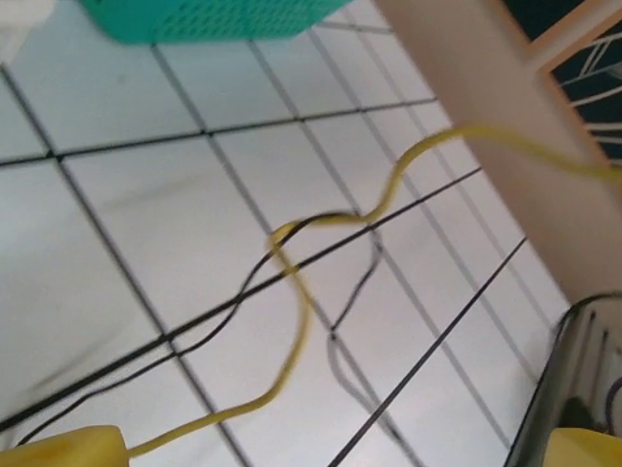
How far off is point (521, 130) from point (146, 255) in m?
0.547

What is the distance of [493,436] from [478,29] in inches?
19.62

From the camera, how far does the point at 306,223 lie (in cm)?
34.3

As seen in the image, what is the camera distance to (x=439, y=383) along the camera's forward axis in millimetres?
356

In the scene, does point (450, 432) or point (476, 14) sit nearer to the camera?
point (450, 432)

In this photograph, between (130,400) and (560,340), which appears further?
(560,340)

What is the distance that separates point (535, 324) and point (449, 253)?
0.137 metres

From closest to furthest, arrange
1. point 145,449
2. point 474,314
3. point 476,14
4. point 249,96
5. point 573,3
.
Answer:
1. point 145,449
2. point 249,96
3. point 474,314
4. point 573,3
5. point 476,14

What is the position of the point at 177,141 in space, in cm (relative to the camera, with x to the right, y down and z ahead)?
(-7.7, -5.3, 30.5)

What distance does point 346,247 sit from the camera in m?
0.362

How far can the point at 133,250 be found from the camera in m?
0.248

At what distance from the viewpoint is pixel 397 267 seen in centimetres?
39.2

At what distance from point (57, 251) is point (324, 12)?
286 millimetres

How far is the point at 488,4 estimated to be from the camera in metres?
0.637

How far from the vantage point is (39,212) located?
22.7cm

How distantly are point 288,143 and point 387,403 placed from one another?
0.633 feet

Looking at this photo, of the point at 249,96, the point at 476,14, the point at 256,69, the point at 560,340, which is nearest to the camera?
the point at 249,96

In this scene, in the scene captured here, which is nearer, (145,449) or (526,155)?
(145,449)

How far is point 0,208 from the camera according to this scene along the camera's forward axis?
8.53 inches

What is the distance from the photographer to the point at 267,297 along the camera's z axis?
28.9 centimetres

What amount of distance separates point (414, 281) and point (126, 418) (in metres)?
0.252

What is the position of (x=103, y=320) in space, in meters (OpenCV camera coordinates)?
(-0.089, 0.037, 0.221)

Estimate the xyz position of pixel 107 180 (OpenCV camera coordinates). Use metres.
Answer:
(-0.100, -0.026, 0.259)
